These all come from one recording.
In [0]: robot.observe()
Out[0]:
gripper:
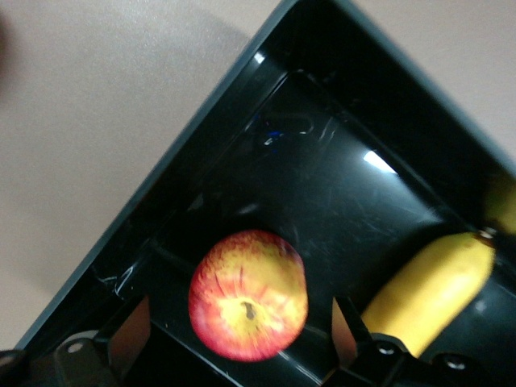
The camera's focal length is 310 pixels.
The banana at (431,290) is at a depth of 20.0cm.
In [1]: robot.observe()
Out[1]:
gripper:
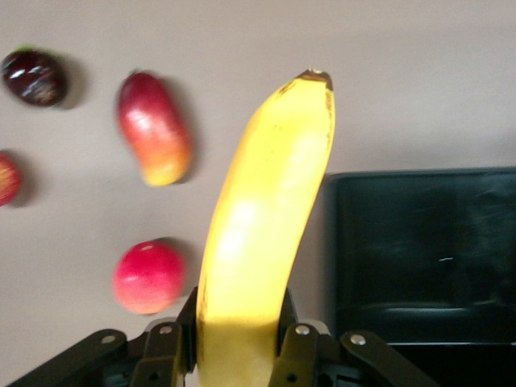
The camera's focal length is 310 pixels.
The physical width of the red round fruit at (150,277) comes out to 7.7cm.
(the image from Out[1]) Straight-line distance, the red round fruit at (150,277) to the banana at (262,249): 25.1cm.
